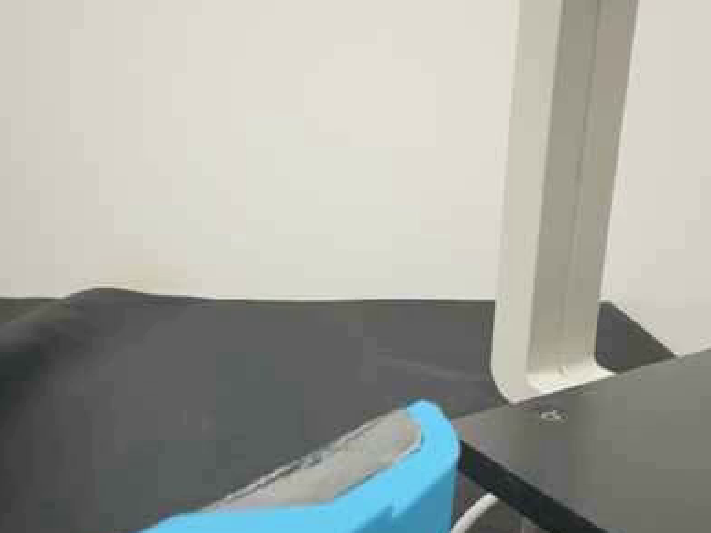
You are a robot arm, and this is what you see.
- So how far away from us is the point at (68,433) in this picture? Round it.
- ~27 inches
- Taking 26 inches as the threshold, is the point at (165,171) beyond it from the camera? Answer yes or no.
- Yes
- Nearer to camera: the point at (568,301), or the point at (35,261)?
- The point at (568,301)
